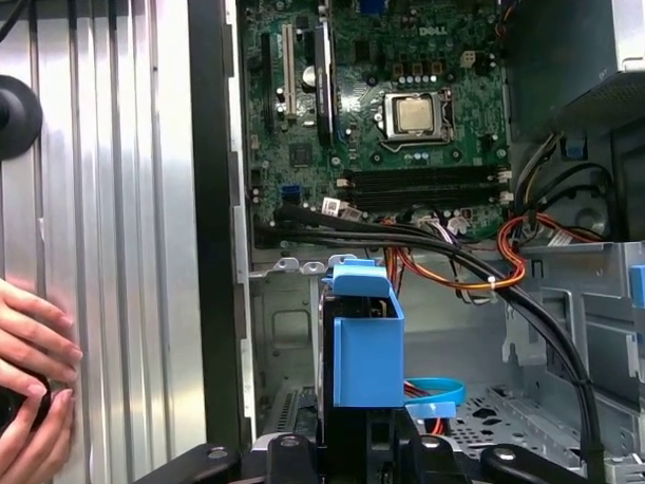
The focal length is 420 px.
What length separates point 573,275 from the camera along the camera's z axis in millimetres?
297

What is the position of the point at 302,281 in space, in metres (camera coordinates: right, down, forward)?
(-0.019, 0.038, 0.399)

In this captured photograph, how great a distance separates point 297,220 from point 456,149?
17.4 centimetres

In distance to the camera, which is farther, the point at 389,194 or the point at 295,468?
the point at 389,194

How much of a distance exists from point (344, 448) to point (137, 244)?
350 mm

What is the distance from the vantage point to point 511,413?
1.107 ft

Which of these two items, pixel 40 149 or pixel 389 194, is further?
pixel 40 149

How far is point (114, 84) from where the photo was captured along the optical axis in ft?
1.374

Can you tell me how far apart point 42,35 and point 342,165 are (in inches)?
12.96

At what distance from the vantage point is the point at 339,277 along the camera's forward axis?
0.118 meters

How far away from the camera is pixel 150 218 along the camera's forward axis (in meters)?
0.409

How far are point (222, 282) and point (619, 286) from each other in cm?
23.8

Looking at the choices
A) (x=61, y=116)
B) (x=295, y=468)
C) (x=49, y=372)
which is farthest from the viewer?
(x=61, y=116)

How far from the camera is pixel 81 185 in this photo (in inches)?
16.22

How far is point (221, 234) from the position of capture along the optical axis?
233mm

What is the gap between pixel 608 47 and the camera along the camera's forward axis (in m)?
0.260

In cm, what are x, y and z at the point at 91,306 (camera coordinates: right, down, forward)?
(-22.4, 6.3, 40.4)

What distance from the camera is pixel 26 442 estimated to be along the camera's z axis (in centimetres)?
36.0

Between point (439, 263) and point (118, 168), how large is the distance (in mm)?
328

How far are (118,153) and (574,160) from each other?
446 mm

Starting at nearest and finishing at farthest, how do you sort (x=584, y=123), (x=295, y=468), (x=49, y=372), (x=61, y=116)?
(x=295, y=468) < (x=584, y=123) < (x=49, y=372) < (x=61, y=116)

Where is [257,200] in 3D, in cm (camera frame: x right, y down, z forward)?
(-5.9, -3.8, 38.2)

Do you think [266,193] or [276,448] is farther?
[266,193]
